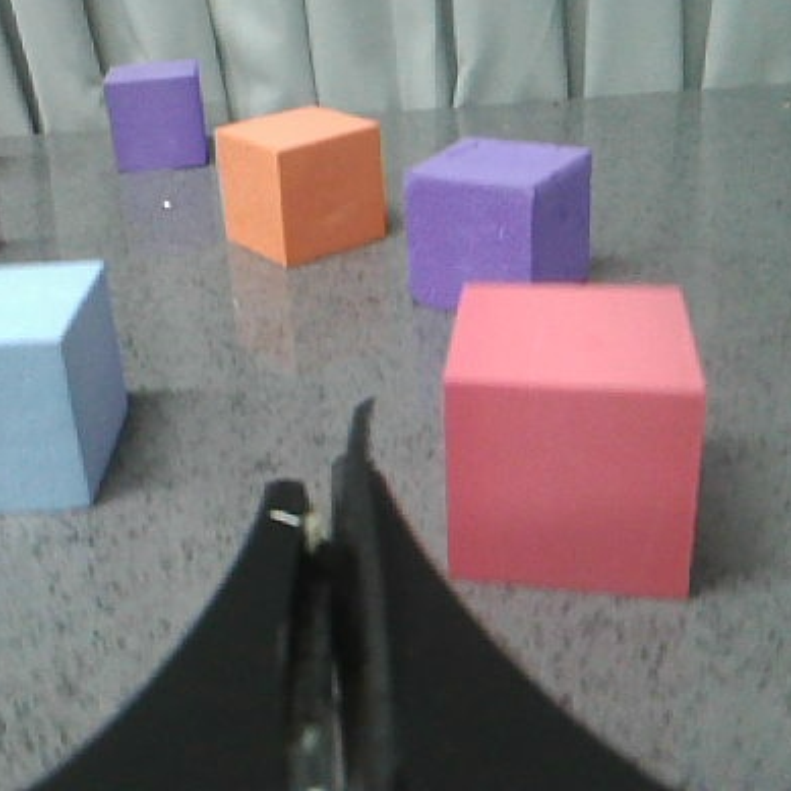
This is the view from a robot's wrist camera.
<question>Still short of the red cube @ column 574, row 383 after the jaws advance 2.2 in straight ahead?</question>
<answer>Yes.</answer>
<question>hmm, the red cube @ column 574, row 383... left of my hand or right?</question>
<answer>Right.</answer>
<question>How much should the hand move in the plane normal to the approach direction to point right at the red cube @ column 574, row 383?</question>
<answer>Right by 2.3 in, then down by 1.4 in.</answer>
